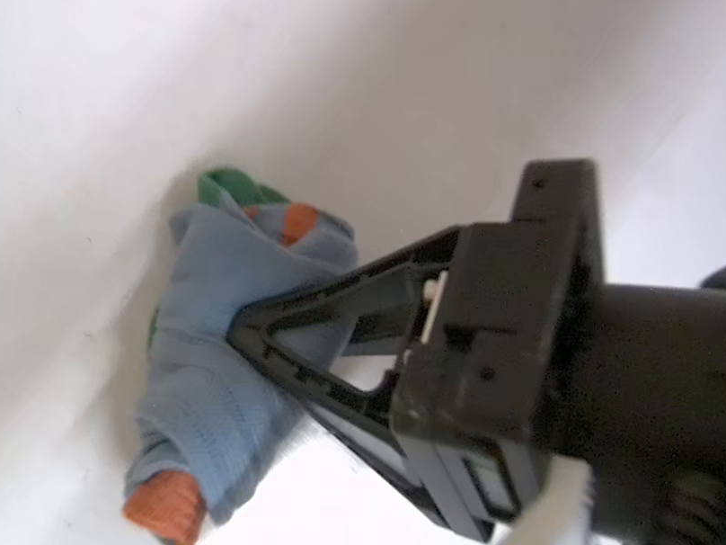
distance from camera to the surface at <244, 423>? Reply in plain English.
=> The surface at <244, 423> sits 18.8cm from the camera.
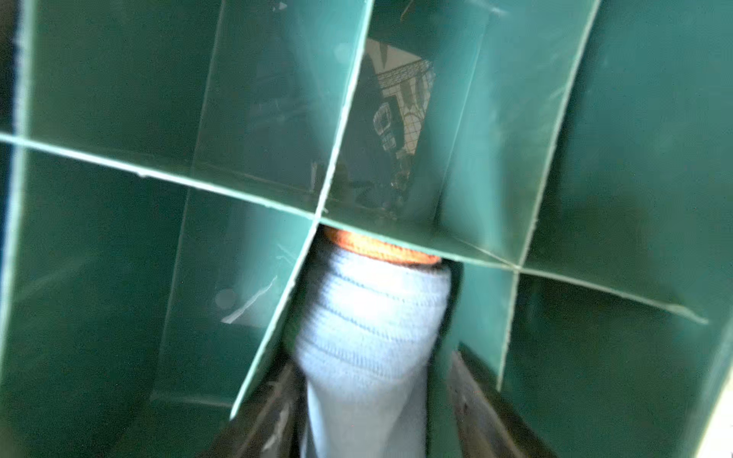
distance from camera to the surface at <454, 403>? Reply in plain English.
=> The surface at <454, 403> sits 8.6cm from the camera.
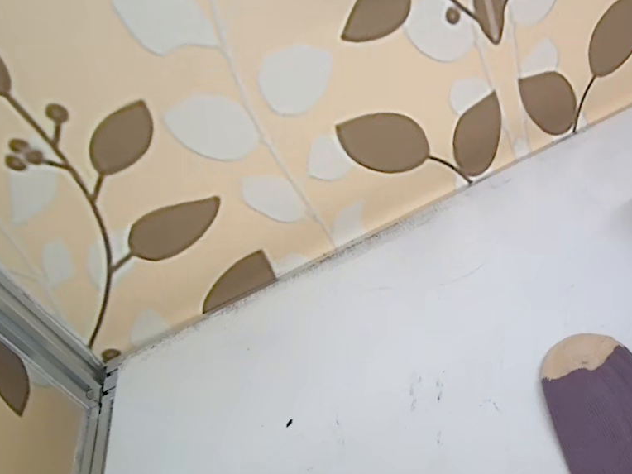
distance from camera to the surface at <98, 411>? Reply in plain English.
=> The surface at <98, 411> sits 72.8cm from the camera.
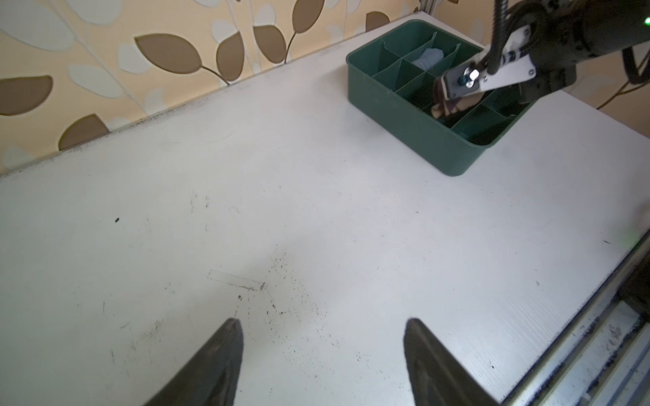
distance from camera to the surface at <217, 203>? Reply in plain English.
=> The surface at <217, 203> sits 38.8cm from the camera.
